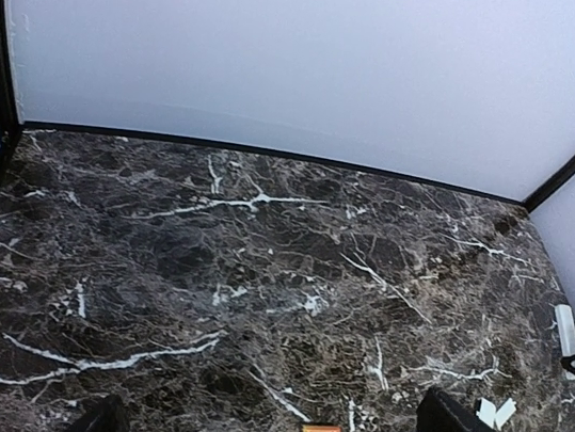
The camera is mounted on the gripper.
Depth-wise, pixel (536, 262) exceeds pixel (73, 108) by 25.7 cm.
Of the pair pixel (412, 378) and pixel (243, 155), the one farther out is pixel (243, 155).
Measured from the camera, pixel (25, 112) is 43.1 cm away.
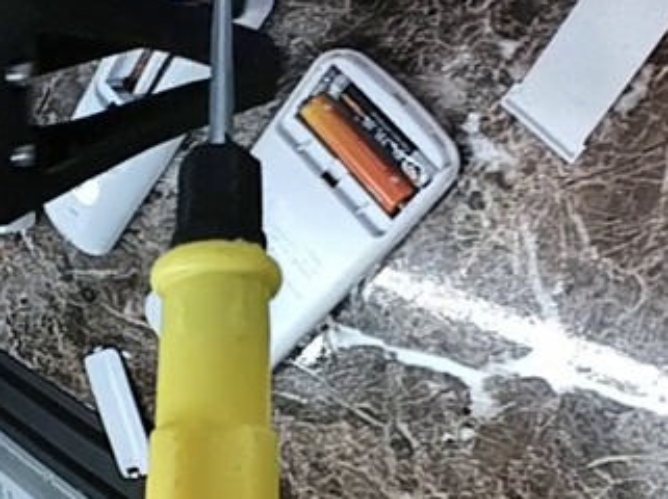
Of the pair pixel (69, 163) and pixel (421, 196), the one farther out is pixel (421, 196).
Measured from the camera, pixel (19, 5) is 12.1 cm away.
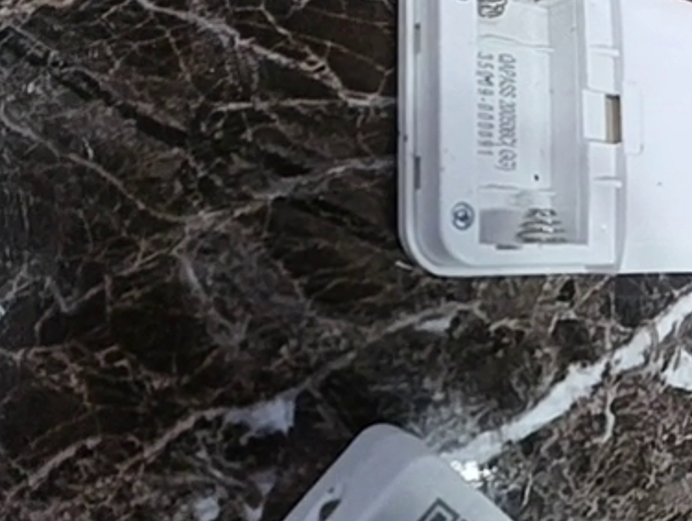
Of the pair pixel (554, 167) and pixel (6, 102), the one farther out is pixel (554, 167).
Measured from the camera, pixel (471, 56) is 9.3 cm away.
